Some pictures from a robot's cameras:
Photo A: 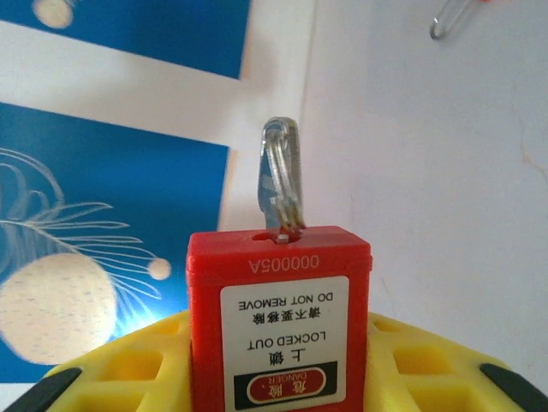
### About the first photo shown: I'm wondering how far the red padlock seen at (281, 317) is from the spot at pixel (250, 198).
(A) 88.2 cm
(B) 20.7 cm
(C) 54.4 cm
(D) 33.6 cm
C

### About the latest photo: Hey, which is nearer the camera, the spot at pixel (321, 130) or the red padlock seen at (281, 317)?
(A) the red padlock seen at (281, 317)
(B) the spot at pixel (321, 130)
A

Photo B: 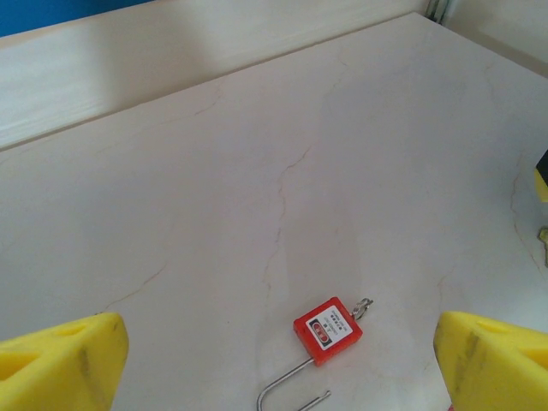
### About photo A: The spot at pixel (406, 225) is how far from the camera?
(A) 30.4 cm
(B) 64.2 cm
A

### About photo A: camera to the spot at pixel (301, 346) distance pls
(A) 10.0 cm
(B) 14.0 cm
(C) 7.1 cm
C

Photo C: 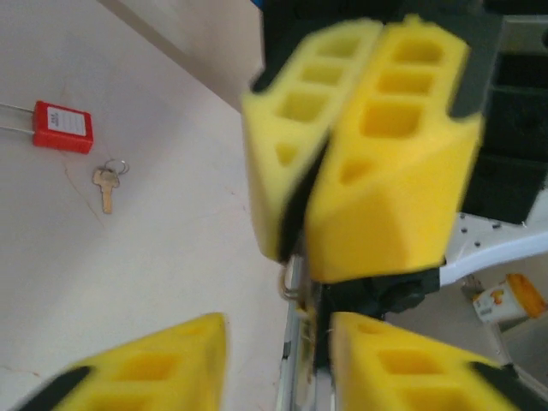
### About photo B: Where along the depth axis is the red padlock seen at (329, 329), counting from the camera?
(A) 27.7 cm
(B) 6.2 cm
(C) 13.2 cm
A

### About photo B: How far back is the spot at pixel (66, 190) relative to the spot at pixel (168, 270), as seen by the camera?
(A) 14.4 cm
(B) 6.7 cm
B

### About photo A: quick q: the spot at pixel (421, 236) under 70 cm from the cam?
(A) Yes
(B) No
A

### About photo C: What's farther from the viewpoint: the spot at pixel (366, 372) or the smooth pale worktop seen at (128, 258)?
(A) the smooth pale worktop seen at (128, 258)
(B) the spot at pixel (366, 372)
A

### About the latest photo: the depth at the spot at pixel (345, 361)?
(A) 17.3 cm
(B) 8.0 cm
B

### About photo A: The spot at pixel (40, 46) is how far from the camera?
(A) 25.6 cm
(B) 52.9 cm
B

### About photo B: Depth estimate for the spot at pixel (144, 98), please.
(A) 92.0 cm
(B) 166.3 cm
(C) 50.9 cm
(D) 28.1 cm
C

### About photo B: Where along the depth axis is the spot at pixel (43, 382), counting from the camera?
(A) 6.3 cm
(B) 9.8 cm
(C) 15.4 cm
A

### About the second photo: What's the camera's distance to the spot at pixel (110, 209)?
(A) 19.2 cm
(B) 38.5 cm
B

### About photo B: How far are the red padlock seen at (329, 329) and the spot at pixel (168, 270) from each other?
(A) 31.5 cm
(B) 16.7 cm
B

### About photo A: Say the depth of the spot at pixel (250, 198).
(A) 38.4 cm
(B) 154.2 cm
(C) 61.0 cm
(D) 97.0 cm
C

